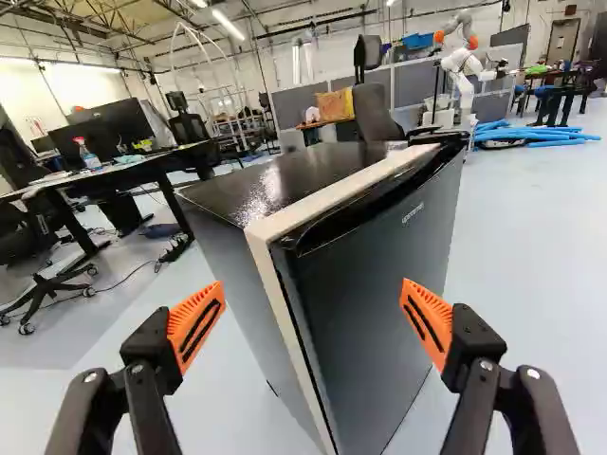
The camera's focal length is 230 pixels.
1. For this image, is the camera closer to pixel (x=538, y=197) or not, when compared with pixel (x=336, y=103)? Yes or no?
yes
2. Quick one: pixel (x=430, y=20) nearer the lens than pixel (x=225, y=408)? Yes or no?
no
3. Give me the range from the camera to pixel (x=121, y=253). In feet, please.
7.4 ft
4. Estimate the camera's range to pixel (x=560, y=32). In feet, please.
21.0 ft
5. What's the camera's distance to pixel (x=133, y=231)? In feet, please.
9.1 ft
